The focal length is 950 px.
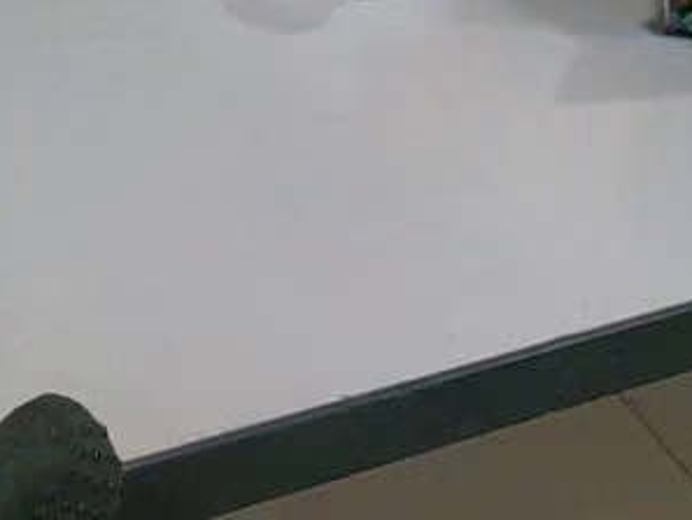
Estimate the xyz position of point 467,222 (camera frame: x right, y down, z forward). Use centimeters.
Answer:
(2.1, -0.6, 16.5)

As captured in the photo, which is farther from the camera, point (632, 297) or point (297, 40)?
point (297, 40)

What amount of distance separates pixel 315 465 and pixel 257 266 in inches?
1.45

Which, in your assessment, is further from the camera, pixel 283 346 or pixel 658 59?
pixel 658 59

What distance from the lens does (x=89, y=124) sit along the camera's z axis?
19.3 centimetres

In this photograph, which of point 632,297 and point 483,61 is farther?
point 483,61

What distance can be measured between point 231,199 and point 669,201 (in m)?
0.077

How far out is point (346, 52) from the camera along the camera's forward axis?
215 millimetres

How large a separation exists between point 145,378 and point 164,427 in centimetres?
1.0

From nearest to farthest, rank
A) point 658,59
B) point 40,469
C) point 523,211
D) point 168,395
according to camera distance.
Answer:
point 40,469
point 168,395
point 523,211
point 658,59

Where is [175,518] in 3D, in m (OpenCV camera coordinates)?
(-0.024, 0.037, 0.131)

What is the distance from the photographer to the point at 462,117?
0.192 metres

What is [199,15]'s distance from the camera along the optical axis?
23.1 centimetres

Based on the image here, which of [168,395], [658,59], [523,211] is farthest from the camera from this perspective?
[658,59]

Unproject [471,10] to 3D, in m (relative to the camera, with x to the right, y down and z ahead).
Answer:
(0.029, -0.057, 0.229)

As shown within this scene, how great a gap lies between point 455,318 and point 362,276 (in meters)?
0.018

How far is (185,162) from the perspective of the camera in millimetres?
181

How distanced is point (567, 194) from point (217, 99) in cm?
7.4

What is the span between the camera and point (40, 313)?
0.487 ft

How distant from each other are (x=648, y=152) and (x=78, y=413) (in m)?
0.124

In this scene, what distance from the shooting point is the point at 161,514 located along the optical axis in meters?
0.130

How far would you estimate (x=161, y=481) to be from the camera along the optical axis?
127 mm

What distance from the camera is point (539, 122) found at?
190 millimetres
